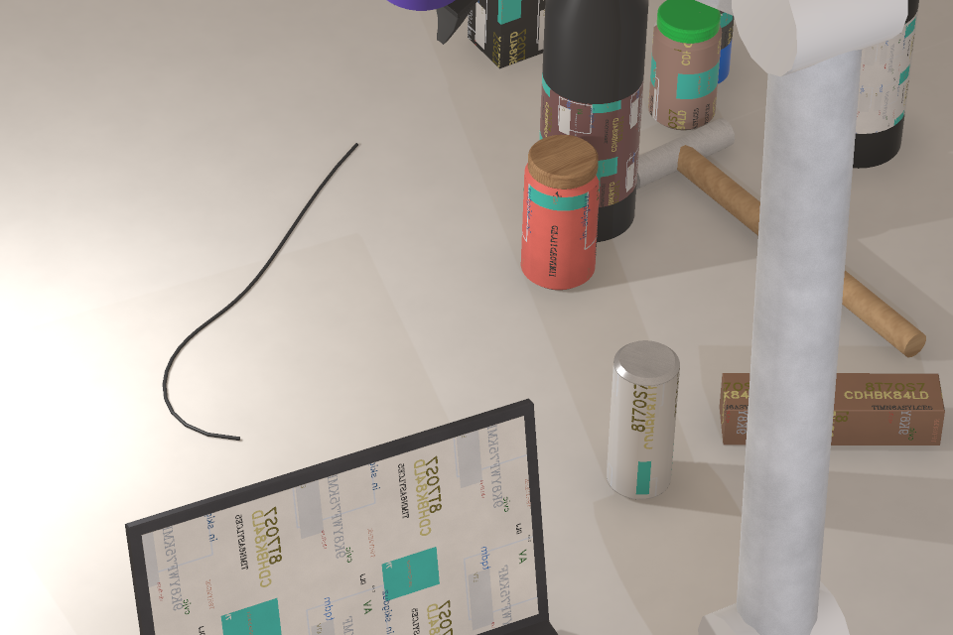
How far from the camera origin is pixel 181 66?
3425 millimetres

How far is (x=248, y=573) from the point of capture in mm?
2733

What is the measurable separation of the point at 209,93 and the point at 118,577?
631 millimetres

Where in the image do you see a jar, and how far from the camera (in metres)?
[685, 64], 3.314 metres

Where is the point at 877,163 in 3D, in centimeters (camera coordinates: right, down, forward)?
(36.4, -14.0, 333.5)

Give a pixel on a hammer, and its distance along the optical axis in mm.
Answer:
[746,210], 3251 mm

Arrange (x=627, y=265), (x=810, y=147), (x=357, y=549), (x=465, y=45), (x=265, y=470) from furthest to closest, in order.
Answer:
(x=465, y=45)
(x=627, y=265)
(x=265, y=470)
(x=357, y=549)
(x=810, y=147)

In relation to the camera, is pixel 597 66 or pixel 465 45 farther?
pixel 465 45

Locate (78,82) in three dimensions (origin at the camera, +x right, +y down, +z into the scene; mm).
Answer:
(-368, -217, 3404)

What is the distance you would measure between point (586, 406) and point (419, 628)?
1.100ft

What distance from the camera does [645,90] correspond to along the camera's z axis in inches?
134.41

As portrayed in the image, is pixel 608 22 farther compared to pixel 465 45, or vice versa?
pixel 465 45

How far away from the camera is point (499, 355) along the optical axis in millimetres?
3131

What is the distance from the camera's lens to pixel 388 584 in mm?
2795

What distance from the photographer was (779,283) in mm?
2462

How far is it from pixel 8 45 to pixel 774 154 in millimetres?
1228

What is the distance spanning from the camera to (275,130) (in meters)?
3.36

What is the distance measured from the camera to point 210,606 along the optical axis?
2.73 metres

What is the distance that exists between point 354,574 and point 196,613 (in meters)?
0.13
